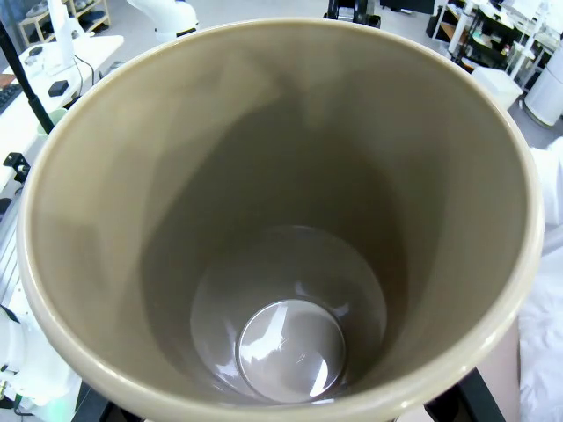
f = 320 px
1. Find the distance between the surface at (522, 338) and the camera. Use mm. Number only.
378
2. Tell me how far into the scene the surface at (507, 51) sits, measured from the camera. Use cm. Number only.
201.1
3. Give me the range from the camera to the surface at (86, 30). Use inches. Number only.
91.2
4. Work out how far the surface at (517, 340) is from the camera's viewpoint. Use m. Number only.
0.382
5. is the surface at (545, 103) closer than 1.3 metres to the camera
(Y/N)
N.
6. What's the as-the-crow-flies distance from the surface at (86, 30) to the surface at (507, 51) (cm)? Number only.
391.6
